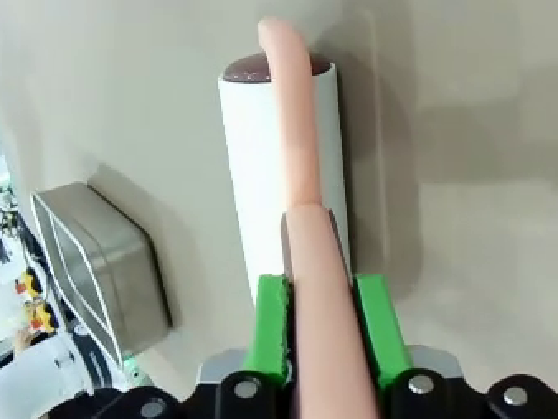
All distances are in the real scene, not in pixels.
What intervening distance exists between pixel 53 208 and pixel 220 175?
23.6 cm

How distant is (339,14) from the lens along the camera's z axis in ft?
0.73

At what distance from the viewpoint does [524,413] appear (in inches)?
3.78

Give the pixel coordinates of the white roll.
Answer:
[278, 157]

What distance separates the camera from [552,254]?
0.18 m

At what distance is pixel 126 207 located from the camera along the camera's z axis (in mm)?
504

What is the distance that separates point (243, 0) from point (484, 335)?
184 millimetres

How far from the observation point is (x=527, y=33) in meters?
0.16

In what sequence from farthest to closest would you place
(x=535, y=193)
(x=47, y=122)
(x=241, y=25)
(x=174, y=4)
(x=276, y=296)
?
(x=47, y=122) > (x=174, y=4) > (x=241, y=25) > (x=535, y=193) > (x=276, y=296)

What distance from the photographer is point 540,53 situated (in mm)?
161

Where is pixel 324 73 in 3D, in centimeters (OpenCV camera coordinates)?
(1.7, -5.2, 22.5)

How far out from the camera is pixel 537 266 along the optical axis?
18.8 centimetres

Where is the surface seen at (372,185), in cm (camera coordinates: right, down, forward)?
(3.8, -1.0, 24.3)

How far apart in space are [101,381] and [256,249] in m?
0.88

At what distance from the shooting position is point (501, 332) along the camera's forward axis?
0.696ft

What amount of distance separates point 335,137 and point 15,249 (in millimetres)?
2414

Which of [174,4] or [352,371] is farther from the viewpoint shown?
[174,4]

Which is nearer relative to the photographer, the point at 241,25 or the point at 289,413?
the point at 289,413
